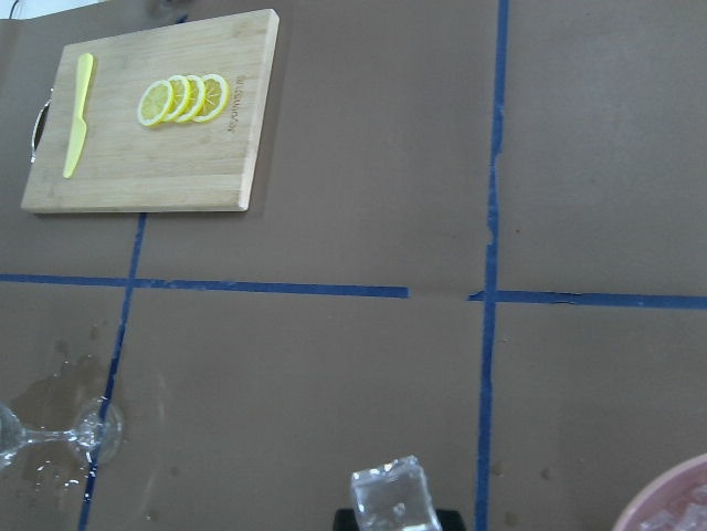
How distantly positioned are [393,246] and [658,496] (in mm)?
276

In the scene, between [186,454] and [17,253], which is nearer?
[186,454]

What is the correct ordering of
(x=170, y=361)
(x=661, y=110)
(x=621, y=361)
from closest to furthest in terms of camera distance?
(x=621, y=361), (x=661, y=110), (x=170, y=361)

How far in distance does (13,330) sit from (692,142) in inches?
29.32

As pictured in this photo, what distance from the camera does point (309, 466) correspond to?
45.5 centimetres

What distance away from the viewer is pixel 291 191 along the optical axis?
535 millimetres

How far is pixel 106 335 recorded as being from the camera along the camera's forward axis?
571 millimetres

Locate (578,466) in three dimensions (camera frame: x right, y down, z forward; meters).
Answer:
(0.168, 0.152, 0.384)

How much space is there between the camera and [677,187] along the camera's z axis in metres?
0.408

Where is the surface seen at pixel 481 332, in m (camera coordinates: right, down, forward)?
(0.107, 0.058, 0.433)

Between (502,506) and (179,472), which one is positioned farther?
(179,472)

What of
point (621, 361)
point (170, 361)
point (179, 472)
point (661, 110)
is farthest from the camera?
point (170, 361)

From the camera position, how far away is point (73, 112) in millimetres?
661

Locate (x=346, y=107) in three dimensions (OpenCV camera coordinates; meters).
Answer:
(-0.009, -0.164, 0.537)

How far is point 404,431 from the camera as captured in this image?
434 millimetres

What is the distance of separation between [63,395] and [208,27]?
459 millimetres

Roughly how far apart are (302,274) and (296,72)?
23.5 centimetres

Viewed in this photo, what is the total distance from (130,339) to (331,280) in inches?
9.50

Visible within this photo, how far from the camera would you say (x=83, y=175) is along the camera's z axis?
2.051 ft

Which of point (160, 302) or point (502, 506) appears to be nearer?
point (502, 506)

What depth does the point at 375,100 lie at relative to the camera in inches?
20.75

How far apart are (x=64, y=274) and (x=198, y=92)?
0.273m

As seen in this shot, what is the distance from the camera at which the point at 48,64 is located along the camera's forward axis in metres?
0.734
